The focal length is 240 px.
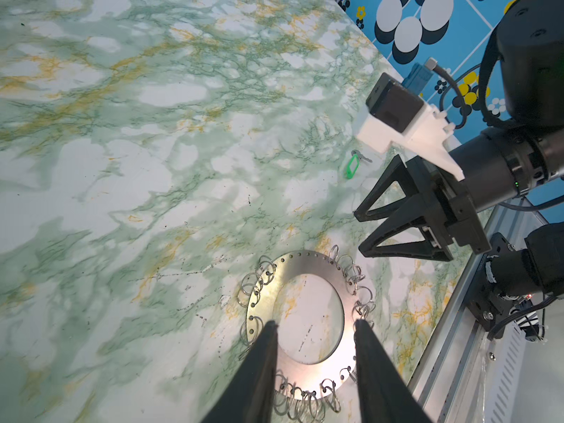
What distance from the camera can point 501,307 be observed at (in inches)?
13.41

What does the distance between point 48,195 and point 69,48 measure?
0.624 ft

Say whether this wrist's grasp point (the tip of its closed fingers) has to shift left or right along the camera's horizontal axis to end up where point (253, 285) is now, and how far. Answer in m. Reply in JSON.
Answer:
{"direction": "left", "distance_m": 0.042}

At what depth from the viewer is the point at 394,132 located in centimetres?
15.5

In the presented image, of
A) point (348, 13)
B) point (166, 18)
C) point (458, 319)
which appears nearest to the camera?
point (458, 319)

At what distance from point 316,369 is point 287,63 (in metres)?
0.464

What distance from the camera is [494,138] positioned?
16.7 cm

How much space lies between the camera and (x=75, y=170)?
0.265 metres

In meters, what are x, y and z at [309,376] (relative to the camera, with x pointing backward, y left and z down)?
(-0.250, -0.030, 0.159)

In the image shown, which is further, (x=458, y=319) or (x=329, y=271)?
(x=458, y=319)

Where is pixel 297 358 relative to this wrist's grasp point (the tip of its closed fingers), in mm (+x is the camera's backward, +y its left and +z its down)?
(-156, -6, 97)

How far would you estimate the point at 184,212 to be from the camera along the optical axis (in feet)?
0.915

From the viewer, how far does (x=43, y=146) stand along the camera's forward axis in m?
0.265

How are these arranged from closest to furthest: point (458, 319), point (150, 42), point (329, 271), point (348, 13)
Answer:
1. point (329, 271)
2. point (458, 319)
3. point (150, 42)
4. point (348, 13)

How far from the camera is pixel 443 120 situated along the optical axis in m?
0.152

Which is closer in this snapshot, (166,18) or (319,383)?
(319,383)

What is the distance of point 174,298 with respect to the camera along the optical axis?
24.4 centimetres

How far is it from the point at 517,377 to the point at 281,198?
428 millimetres

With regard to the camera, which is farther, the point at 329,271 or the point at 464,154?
the point at 329,271

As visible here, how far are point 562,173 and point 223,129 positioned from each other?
0.352 meters

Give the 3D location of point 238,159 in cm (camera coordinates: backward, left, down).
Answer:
(-32.6, 5.6, -6.7)

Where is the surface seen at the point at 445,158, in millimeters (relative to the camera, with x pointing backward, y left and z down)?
(-159, -121, -37)

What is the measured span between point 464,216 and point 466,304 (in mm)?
274

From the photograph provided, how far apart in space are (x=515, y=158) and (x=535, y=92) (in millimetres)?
47

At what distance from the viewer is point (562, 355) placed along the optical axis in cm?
35.9

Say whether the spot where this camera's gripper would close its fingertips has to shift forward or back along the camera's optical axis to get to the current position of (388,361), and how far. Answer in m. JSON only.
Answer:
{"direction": "back", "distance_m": 0.026}

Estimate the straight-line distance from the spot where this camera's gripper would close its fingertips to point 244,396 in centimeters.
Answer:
3.9
